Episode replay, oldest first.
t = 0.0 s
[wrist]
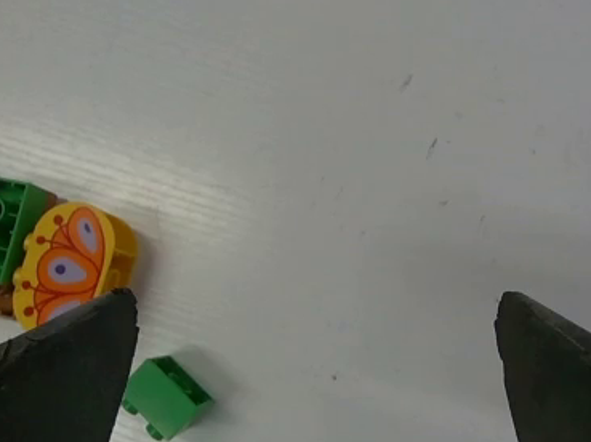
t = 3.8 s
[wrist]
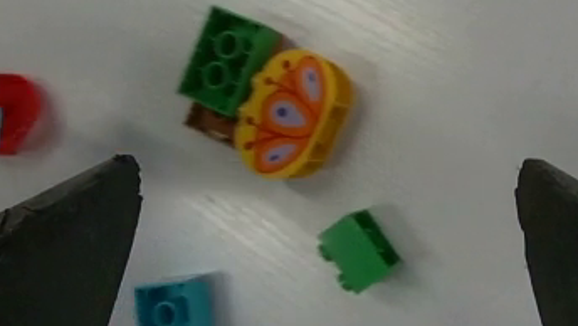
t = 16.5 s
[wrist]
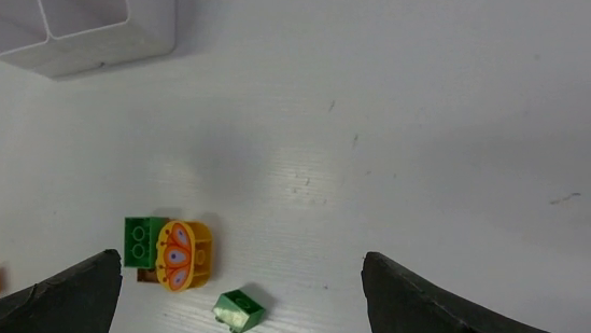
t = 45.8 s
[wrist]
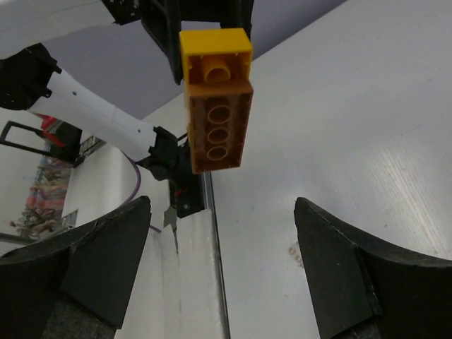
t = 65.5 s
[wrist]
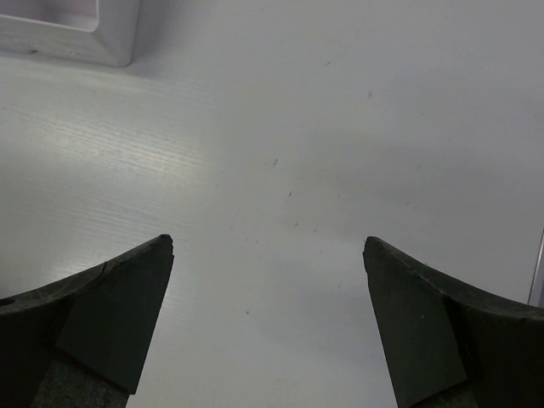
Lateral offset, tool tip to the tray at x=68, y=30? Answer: 16.5 centimetres left
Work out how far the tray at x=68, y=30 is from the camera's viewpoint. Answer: approximately 26.5 centimetres
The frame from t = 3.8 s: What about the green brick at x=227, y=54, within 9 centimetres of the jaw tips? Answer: no
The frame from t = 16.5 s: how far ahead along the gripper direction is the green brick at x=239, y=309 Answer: approximately 7.7 centimetres
